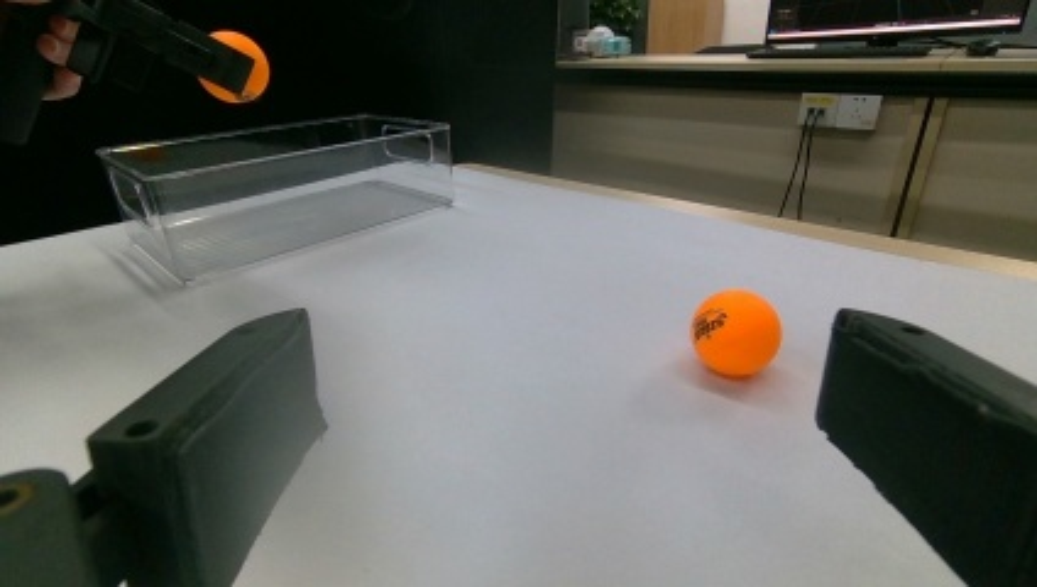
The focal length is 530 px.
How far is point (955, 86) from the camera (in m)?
1.145
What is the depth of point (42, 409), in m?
0.249
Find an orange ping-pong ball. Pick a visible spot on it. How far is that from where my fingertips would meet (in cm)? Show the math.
Where the fingertips would meet: at (559, 324), depth: about 11.2 cm
Orange ping-pong ball: at (737, 324), depth: about 23.3 cm
Ahead = object depth - fingertip depth = 23.3 - 11.2 = 12.1 cm
Right of the fingertips: about 8.8 cm
Down from the fingertips: about 0.7 cm
Straight-line distance = sqrt(ahead^2 + right^2 + down^2) = sqrt(12.1^2 + 8.8^2 + 0.7^2) = 15.0 cm
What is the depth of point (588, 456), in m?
0.210
